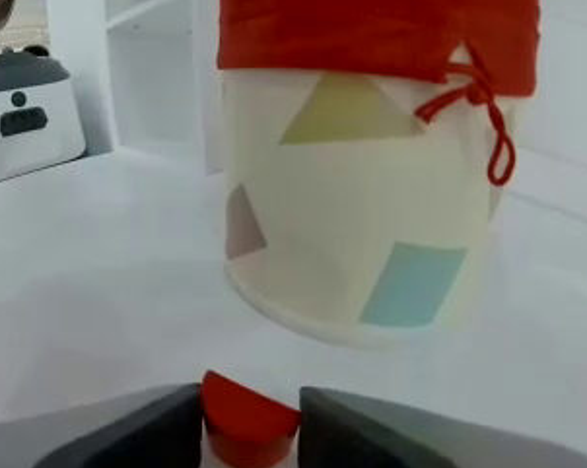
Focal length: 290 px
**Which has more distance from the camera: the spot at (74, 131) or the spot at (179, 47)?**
The spot at (74, 131).

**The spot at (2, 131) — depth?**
62.0 cm.

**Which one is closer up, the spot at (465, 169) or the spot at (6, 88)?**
The spot at (465, 169).

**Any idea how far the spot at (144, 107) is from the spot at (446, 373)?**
61.3 cm.

